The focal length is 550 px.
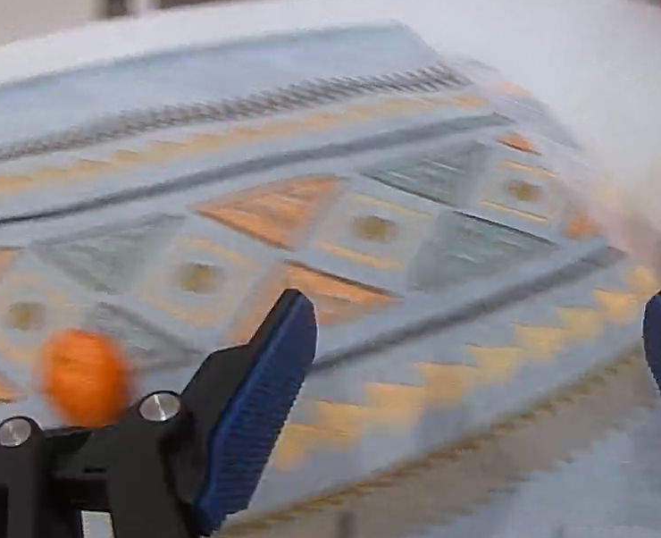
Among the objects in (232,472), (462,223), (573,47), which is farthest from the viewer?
(573,47)

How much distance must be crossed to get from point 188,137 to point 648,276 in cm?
29.8

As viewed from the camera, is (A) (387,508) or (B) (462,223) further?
(B) (462,223)

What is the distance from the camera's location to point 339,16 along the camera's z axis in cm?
49.1

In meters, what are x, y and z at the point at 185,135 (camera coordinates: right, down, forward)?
(-0.097, -0.082, 0.347)

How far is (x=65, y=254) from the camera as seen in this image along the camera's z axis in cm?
28.9

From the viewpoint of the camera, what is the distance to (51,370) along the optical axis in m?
0.219

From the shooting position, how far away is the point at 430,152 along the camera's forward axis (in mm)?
345

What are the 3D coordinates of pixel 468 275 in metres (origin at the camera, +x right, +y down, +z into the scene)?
(0.073, 0.004, 0.290)

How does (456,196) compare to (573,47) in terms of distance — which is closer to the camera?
(456,196)

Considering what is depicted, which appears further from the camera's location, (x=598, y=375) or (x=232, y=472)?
(x=598, y=375)

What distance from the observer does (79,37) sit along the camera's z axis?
1.501 feet

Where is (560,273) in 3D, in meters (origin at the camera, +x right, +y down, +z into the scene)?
(0.126, 0.005, 0.289)

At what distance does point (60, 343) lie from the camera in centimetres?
22.4

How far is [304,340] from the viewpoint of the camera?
116mm

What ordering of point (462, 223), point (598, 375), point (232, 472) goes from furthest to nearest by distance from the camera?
point (462, 223) > point (598, 375) > point (232, 472)

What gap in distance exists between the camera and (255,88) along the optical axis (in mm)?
397

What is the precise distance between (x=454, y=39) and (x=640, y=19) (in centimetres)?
29.3

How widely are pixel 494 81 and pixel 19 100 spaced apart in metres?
0.398

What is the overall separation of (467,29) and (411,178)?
252mm

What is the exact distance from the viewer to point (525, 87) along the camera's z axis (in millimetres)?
429

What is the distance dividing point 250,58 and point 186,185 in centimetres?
16.6

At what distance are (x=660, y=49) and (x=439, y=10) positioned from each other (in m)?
0.263
